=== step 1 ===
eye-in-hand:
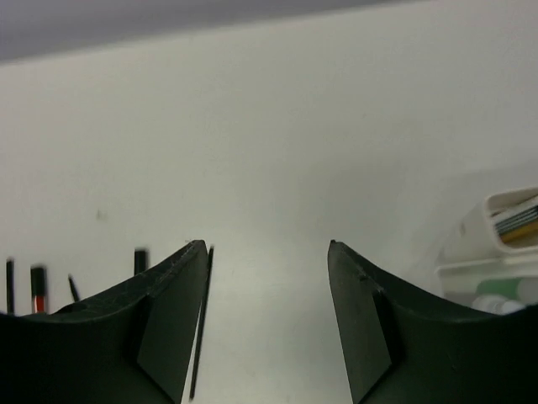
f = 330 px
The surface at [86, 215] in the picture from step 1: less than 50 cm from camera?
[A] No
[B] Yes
B
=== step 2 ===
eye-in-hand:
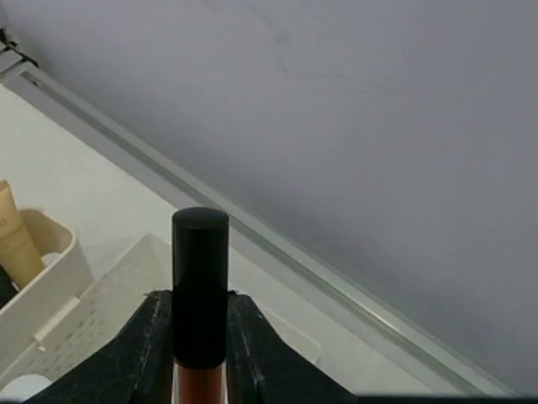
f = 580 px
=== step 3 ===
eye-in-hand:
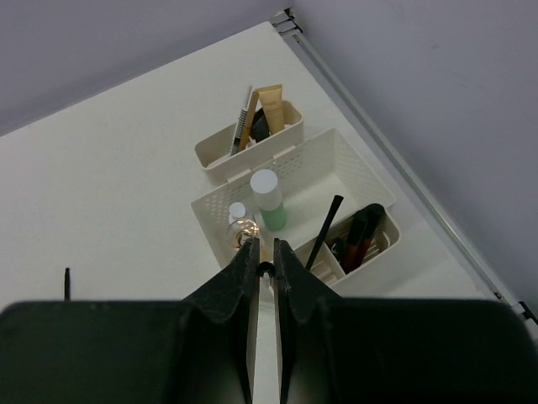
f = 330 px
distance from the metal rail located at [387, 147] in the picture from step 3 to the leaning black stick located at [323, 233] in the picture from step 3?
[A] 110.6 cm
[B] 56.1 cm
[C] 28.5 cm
C
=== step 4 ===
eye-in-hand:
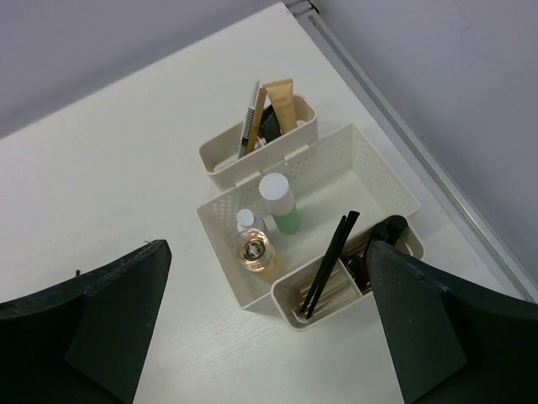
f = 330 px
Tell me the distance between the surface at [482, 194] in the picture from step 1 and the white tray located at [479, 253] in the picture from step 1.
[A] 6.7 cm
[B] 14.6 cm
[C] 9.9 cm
B
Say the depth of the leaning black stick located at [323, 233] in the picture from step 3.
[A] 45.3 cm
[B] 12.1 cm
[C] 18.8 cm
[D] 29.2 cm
D
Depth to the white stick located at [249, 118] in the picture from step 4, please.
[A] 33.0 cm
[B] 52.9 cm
A
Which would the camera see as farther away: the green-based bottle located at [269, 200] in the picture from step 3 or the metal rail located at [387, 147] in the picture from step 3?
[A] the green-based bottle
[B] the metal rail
B
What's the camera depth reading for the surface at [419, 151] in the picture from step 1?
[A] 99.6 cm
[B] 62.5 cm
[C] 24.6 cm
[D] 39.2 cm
D
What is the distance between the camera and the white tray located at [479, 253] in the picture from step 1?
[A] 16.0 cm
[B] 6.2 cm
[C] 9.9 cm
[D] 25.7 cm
D
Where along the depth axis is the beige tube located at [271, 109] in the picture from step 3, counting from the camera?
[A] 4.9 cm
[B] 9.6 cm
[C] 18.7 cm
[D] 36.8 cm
D
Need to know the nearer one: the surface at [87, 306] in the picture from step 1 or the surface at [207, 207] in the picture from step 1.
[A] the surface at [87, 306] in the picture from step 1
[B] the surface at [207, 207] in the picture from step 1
A
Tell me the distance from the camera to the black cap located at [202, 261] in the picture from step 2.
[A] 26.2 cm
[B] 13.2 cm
B
